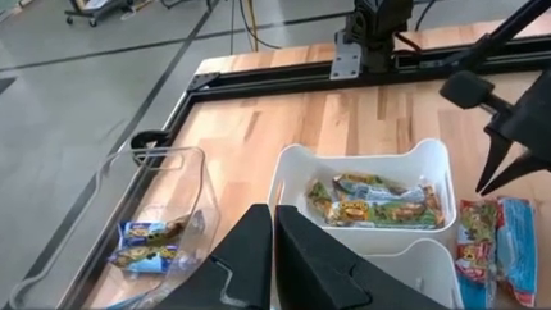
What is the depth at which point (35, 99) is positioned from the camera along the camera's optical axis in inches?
124.48

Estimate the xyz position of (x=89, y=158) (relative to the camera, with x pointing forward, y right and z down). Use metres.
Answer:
(2.368, -1.109, 0.019)

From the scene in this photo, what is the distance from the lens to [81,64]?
11.273 feet

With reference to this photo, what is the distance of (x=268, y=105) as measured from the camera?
2.530 ft

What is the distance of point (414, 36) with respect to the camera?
0.823 metres

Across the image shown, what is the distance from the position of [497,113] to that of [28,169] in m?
2.654

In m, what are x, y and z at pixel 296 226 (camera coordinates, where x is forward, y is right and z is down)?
(0.092, 0.004, 0.015)

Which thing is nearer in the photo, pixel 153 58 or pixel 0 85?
pixel 153 58

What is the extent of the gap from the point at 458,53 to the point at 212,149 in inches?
17.39

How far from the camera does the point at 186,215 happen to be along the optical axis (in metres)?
0.565

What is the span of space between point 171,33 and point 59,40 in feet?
4.767

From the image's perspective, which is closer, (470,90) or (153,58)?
(470,90)

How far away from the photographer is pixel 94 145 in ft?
8.035

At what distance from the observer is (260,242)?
0.082 meters

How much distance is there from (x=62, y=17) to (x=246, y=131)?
477.3cm

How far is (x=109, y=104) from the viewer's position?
278.6cm

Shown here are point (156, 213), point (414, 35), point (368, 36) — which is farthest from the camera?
point (414, 35)

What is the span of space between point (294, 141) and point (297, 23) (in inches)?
97.48

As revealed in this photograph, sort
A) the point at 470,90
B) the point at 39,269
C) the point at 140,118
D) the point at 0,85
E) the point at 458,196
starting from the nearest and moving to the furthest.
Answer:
the point at 470,90, the point at 458,196, the point at 39,269, the point at 140,118, the point at 0,85

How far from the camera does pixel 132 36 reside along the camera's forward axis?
361.8 centimetres

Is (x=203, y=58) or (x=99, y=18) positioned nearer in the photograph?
(x=203, y=58)

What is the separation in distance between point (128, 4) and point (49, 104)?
5.664 ft

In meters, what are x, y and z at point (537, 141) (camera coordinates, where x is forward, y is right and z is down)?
(0.393, 0.232, -0.012)
